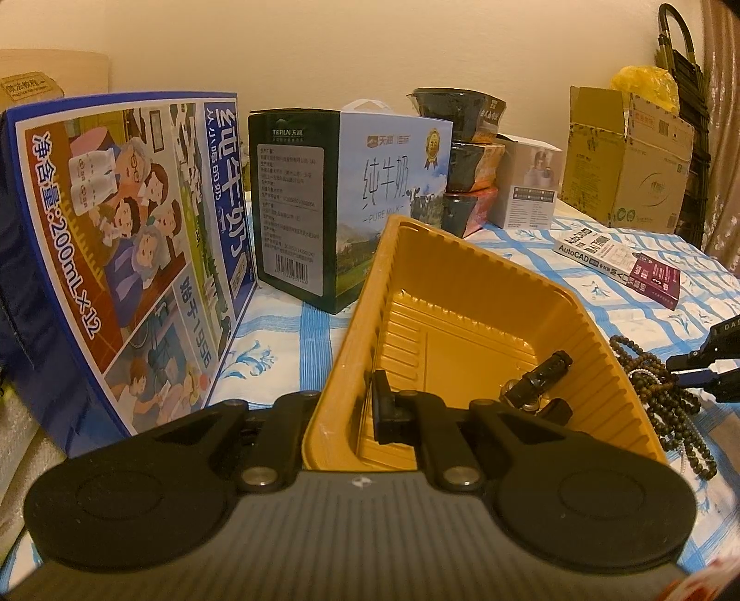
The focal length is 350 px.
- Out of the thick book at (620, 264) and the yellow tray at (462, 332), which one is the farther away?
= thick book
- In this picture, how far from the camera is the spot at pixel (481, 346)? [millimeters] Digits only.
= 283
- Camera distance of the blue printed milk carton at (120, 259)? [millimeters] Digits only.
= 136
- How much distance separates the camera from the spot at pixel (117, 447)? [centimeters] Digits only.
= 5.7
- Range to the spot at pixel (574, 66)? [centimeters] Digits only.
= 94.9
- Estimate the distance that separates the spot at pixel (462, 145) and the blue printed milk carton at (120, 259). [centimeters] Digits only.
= 48.9
